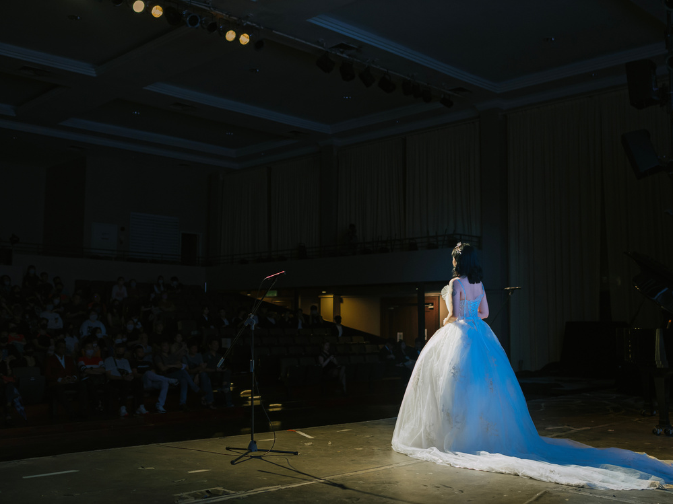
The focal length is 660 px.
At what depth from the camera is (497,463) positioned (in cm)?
443

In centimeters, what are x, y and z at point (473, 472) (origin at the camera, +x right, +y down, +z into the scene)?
(91, 146, 438)

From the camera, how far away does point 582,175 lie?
14.2 meters

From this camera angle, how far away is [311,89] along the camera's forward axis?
48.9 ft

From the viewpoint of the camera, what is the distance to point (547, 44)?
494 inches

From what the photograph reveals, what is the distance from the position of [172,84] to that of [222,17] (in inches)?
182

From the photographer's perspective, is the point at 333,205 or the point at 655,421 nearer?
the point at 655,421

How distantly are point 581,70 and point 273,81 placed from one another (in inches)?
253

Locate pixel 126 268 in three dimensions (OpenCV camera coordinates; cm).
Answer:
(-589, 47, 1832)

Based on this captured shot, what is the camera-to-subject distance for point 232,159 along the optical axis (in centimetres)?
2093

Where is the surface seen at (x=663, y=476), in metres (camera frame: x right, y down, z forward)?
(2.06, 1.42, 4.20)

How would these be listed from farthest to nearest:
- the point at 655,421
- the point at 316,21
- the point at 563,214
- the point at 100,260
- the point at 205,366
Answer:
the point at 100,260
the point at 563,214
the point at 316,21
the point at 205,366
the point at 655,421

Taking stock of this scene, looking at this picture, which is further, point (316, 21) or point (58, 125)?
point (58, 125)

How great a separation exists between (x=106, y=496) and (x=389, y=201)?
1456 cm

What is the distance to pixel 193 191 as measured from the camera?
881 inches

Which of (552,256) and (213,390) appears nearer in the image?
(213,390)

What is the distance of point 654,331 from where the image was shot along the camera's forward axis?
5957 mm

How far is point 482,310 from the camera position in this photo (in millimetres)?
5291

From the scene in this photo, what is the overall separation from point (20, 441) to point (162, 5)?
6402 millimetres

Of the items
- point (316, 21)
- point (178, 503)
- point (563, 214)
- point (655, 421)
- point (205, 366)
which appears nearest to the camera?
point (178, 503)

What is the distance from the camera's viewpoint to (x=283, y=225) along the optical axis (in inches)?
798

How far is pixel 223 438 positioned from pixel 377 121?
12326mm

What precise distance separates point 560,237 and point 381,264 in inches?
168
